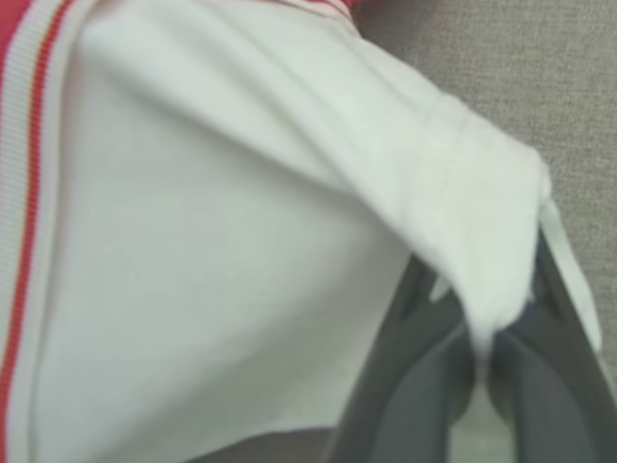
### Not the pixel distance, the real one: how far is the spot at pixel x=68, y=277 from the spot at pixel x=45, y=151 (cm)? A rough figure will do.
2 cm

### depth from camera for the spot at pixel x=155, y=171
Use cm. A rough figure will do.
12 cm or so.

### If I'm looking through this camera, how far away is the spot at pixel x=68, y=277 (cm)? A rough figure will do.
It's 13 cm away.

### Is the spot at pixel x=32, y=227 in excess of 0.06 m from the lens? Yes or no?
yes

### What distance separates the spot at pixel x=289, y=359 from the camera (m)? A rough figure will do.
It's 0.13 m away.

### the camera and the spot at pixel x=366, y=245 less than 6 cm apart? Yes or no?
no

